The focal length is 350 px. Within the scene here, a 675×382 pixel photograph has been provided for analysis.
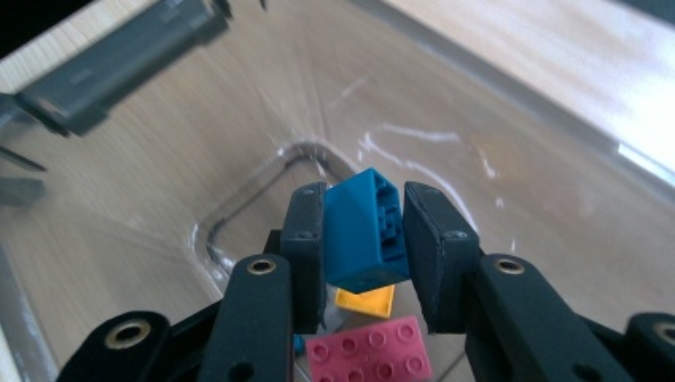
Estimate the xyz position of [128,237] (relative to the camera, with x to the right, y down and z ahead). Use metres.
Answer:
(-0.152, 0.034, 0.251)

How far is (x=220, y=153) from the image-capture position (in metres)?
0.270

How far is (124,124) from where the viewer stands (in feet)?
0.962

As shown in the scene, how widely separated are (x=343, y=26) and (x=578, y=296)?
0.272 m

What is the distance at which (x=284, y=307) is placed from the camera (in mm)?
58

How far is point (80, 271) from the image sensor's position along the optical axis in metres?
0.245

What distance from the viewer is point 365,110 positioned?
27.0 cm

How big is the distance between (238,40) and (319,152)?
14.6cm

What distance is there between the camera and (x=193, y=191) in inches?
10.21

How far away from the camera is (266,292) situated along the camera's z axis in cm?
6.2

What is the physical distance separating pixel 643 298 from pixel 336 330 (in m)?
0.177

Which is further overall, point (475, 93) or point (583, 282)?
point (475, 93)

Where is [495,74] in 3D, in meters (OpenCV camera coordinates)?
(0.125, -0.092, 0.269)

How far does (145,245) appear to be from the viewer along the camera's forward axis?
0.247 meters

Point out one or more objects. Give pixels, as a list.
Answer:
- blue brick (362, 231)

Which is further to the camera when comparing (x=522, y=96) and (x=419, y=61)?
(x=419, y=61)

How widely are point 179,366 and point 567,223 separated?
0.235 m

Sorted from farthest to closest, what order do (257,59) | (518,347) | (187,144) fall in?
(257,59) > (187,144) > (518,347)
